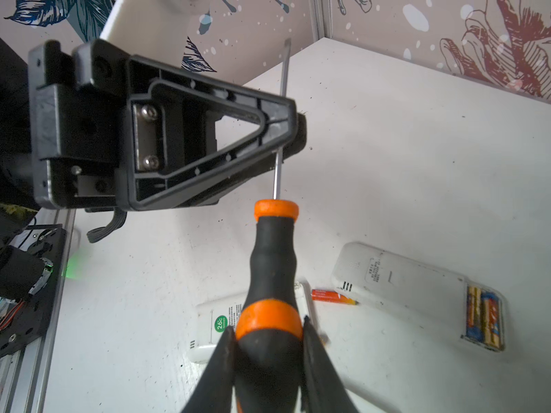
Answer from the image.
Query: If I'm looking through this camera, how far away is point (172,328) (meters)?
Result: 0.27 meters
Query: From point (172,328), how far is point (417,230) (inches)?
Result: 12 inches
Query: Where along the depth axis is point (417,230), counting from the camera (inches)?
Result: 10 inches
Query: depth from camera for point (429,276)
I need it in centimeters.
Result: 22 centimeters
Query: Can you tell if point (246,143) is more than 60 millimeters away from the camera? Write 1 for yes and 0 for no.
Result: 1
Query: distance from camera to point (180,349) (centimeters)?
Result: 25 centimeters
